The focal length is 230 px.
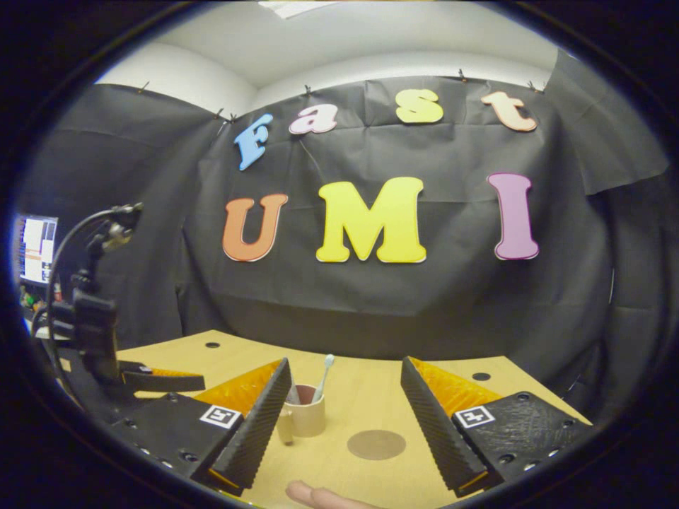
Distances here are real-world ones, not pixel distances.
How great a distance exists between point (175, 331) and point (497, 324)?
1398mm

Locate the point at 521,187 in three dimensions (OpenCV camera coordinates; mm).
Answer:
(575, -249, 510)

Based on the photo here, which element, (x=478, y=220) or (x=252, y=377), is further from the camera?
(x=478, y=220)

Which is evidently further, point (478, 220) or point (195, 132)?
point (195, 132)

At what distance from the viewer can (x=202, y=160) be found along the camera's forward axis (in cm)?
112.3

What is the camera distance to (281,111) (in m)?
1.07

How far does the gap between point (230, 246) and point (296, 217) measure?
0.34 meters

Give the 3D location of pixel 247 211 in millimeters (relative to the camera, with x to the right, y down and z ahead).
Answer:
(-406, -215, 926)

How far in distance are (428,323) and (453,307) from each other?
0.09 metres

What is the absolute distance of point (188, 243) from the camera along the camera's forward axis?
97.3 centimetres

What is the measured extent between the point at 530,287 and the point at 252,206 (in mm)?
1109

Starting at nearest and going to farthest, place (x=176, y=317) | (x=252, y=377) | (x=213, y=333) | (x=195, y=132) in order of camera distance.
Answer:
(x=252, y=377) → (x=213, y=333) → (x=176, y=317) → (x=195, y=132)

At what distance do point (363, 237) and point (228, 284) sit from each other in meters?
0.58

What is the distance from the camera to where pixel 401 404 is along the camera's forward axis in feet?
1.23

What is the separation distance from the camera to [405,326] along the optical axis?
0.62m

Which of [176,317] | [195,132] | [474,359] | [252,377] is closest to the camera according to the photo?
[252,377]

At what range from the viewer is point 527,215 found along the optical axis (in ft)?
1.62

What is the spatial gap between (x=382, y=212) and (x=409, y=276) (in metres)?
0.25

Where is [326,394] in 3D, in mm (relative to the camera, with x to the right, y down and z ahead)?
(-35, 366, 426)

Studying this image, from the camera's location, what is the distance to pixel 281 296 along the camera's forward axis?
0.74m

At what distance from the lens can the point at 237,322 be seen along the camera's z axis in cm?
79.4

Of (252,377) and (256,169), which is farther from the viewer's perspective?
(256,169)

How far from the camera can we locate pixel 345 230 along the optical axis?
0.75m
